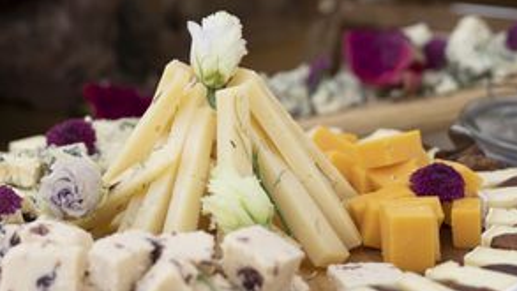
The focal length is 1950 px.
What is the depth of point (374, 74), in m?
1.16
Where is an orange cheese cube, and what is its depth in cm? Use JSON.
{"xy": [390, 149], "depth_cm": 93.0}
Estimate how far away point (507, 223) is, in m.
0.88
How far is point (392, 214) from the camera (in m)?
0.85
